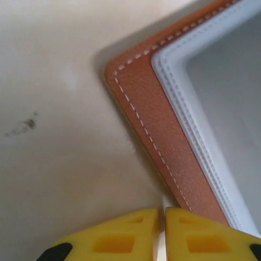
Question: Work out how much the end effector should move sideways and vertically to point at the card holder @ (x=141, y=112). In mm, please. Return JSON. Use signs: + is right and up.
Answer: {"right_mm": -6, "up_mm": 44}

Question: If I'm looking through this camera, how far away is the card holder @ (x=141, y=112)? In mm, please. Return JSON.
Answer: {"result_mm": 73}

